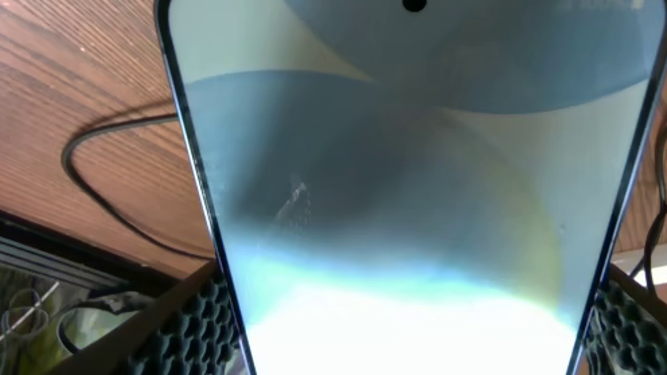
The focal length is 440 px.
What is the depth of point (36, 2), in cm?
19.3
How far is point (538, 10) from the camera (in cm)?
6.1
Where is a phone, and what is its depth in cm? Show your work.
Location: (416, 93)
Endpoints: (192, 165), (636, 165)
Size in the image = 636 − 192 = 444 px
True size ≈ 7.4 cm
Depth = focal length × true size ÷ size in the image = 440 × 7.4 ÷ 444 = 7.3 cm
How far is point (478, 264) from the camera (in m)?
0.08
